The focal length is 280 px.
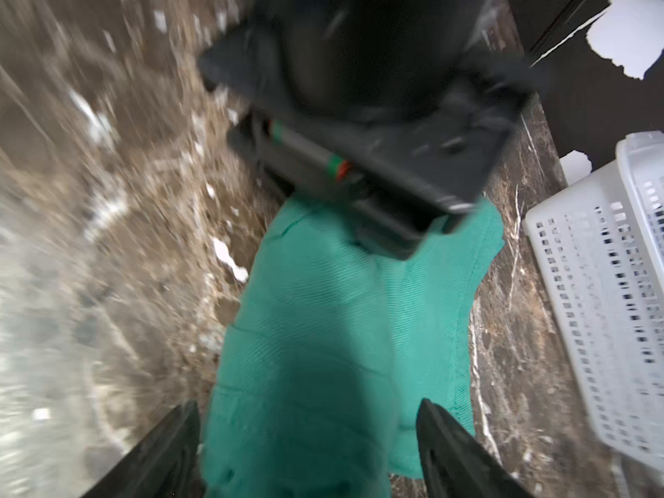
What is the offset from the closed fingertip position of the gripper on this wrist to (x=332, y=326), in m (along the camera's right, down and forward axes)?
(0.009, -0.022, 0.023)

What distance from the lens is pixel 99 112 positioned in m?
0.141

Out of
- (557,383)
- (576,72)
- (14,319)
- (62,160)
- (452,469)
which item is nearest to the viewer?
(452,469)

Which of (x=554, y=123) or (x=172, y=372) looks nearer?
(x=172, y=372)

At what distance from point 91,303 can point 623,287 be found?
0.421m

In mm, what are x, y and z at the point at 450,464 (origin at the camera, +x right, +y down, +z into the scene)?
(31, 53, 76)

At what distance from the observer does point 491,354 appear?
0.281 m

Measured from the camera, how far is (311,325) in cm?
11.5

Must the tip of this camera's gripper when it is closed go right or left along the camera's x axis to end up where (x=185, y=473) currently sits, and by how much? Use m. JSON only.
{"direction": "left", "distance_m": 0.036}

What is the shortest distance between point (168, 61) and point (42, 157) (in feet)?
0.296

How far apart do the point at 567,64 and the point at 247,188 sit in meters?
0.570

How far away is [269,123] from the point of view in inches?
3.46

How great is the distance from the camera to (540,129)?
459 millimetres

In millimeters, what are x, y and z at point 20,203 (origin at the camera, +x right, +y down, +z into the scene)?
(-146, -20, 116)

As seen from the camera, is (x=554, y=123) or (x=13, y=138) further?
(x=554, y=123)

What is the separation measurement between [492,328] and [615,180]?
0.162 metres

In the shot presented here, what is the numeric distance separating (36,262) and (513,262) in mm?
405

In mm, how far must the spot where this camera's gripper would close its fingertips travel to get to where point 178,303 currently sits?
94

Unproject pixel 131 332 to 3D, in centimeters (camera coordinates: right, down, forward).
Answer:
(-10.2, 3.9, 13.0)

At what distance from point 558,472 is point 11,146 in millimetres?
491

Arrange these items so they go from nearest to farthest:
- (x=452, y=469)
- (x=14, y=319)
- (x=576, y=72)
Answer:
(x=452, y=469) → (x=14, y=319) → (x=576, y=72)

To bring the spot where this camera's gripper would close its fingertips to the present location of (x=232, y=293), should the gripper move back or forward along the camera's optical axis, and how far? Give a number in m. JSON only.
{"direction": "forward", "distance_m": 0.068}

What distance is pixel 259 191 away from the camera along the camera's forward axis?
184 mm

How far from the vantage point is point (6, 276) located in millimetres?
109

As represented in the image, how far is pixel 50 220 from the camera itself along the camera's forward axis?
4.77 inches

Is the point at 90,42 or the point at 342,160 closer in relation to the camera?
the point at 342,160

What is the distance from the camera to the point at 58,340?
115 mm
